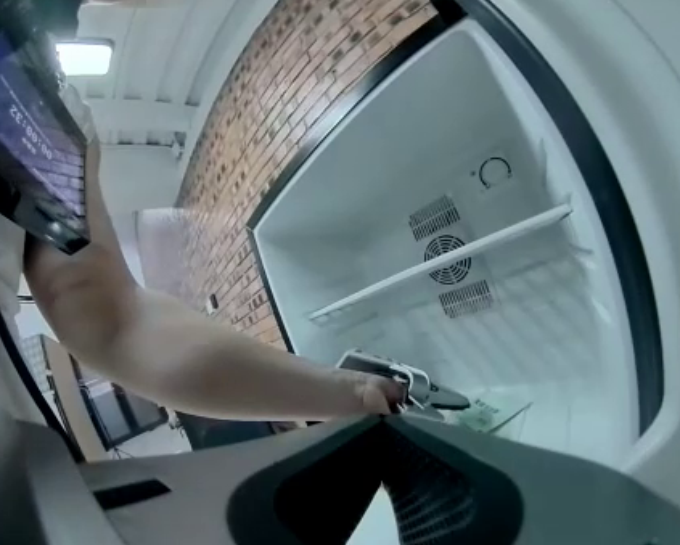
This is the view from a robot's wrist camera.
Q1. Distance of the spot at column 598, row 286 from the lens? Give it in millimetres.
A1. approx. 108 mm

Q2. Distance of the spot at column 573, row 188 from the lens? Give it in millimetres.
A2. approx. 97 mm

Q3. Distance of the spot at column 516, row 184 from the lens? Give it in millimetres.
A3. approx. 265 mm

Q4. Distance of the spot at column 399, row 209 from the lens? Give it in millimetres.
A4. approx. 399 mm

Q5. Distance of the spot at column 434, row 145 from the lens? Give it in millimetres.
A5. approx. 264 mm

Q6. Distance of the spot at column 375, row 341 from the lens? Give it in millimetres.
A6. approx. 431 mm

